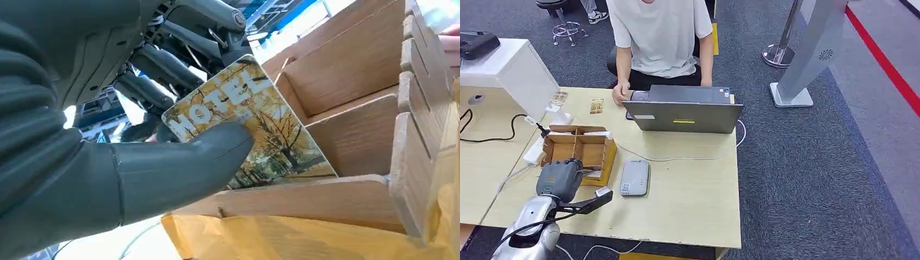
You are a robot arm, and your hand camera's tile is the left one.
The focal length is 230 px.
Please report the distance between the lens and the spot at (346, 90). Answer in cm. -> 18.7 cm
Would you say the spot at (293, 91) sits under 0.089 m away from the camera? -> no
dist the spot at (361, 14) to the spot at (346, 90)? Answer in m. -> 0.056 m
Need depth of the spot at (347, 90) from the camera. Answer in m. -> 0.187 m
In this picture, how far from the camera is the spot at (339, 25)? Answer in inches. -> 7.2 in
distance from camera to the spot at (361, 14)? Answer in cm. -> 16.8 cm
